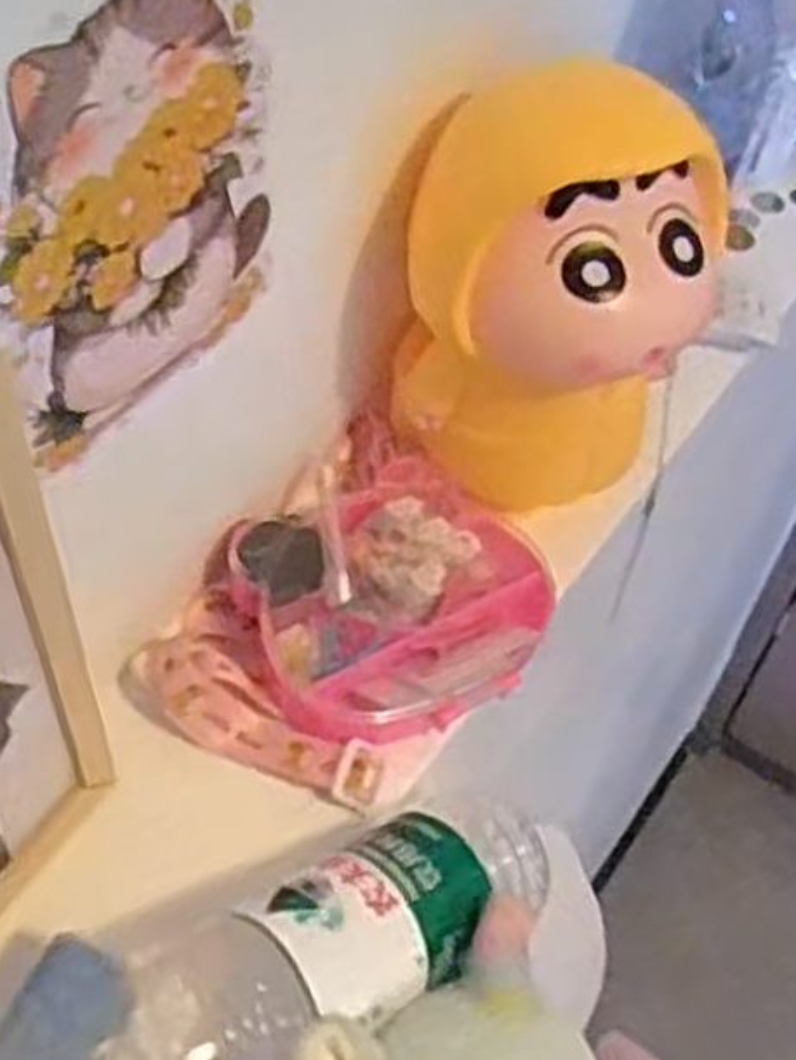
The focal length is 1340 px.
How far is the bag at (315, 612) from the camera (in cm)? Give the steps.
Edge pixels: (429, 462), (196, 747)
Actual size: about 16.1 cm
Apparent size = sqrt((429 - 196)^2 + (747 - 462)^2) = 368 px
Depth = focal length * actual size / apparent size = 1340 * 16.1 / 368 = 58.6 cm
